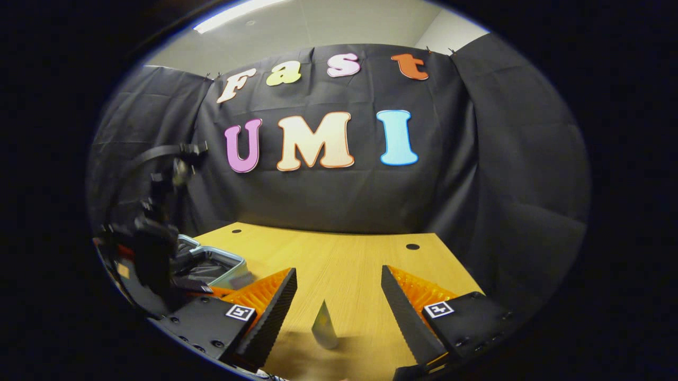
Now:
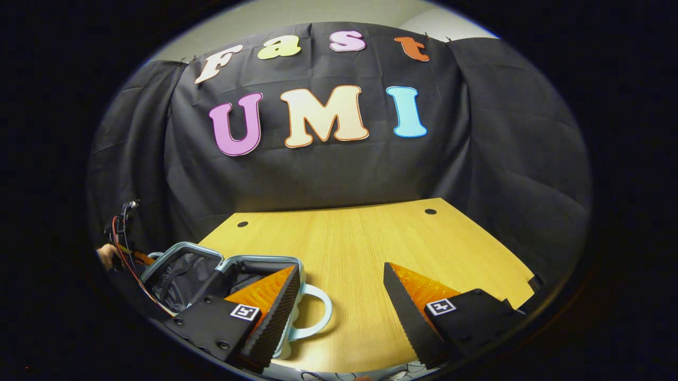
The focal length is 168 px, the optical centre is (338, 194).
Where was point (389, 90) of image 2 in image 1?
[379, 114]
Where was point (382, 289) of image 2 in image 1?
[299, 309]
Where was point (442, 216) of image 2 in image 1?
[423, 253]
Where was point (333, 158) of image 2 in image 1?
[318, 183]
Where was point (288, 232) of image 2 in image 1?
[264, 244]
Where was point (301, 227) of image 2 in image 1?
[277, 242]
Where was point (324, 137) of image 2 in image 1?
[310, 163]
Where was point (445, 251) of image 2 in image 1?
hidden
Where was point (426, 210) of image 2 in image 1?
[408, 245]
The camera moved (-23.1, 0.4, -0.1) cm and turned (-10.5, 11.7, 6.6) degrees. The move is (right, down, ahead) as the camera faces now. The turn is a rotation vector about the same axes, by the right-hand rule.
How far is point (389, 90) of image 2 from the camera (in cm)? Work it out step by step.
Match in image 1: (379, 114)
Lens distortion: too large to triangulate
Estimated depth: about 61.2 cm
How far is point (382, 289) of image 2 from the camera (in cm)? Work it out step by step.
Match in image 1: (299, 309)
Lens distortion: too large to triangulate
Estimated depth: about 34.0 cm
